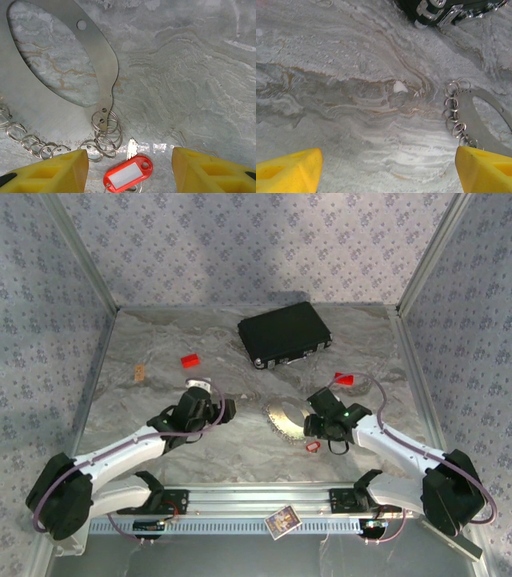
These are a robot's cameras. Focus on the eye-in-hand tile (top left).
1. To aim at the red-tagged key seen at x=128, y=175, where should the TCP go, across and up or down? Answer in a sentence.
Shift it 1 millimetre left and 55 millimetres down.
2. Where along the depth axis is the red-tagged key seen at x=128, y=175, counting from the camera? Tell me briefly.
143 millimetres or so.
